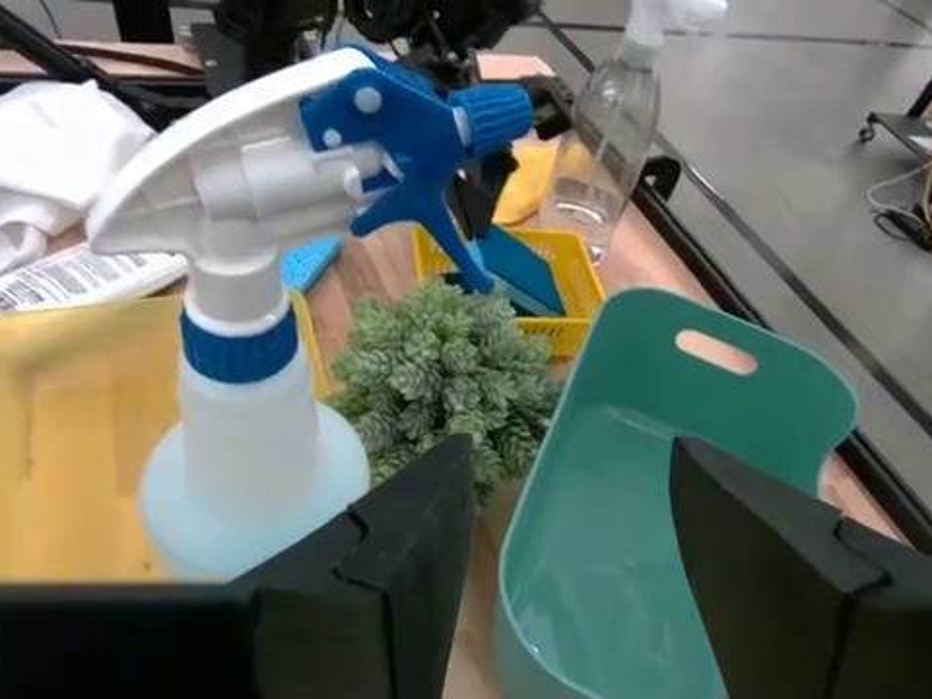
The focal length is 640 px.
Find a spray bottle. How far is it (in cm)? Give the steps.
Position in the image: (602, 148)
Endpoints: (582, 93), (655, 129)
Size in pixels = sqrt((655 - 582)**2 + (129 - 93)**2) = 81 px
Actual size ~ 7.1 cm
Depth = focal length * actual size / size in pixels = 640 * 7.1 / 81 = 56.1 cm
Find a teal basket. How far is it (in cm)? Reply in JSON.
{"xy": [602, 639], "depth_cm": 39.7}
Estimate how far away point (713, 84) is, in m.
3.374
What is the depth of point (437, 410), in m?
0.347
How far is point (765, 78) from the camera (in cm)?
360.8
